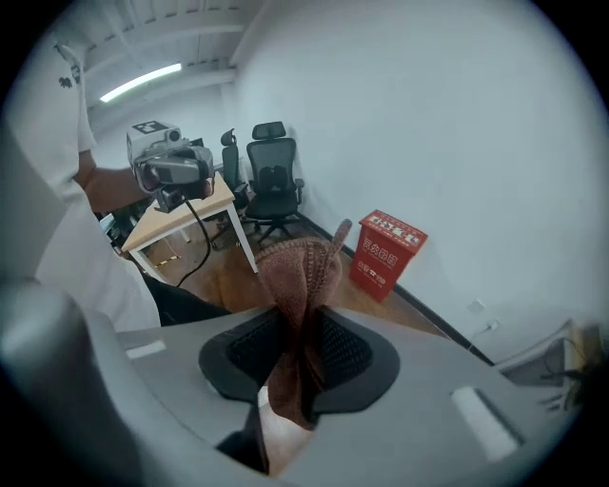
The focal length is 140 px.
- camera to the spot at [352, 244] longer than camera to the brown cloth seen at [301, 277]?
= yes
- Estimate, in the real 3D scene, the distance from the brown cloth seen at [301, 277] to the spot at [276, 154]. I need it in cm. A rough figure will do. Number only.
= 138
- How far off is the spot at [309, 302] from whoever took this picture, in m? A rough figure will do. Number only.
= 0.10
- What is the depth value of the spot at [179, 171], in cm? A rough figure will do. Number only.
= 13
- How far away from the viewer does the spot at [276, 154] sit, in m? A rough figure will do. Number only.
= 1.19
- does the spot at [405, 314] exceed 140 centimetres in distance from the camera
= no
